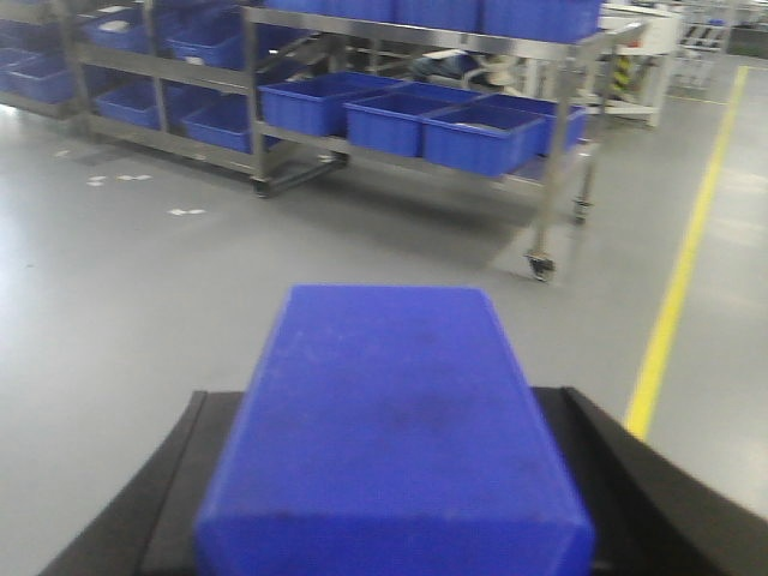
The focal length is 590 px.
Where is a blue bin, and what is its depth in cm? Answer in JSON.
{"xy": [486, 141], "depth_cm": 214.0}
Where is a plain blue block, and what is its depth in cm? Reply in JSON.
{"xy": [390, 450], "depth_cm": 8.0}
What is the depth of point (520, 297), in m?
2.129
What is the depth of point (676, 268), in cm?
233.9
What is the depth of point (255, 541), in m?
0.069
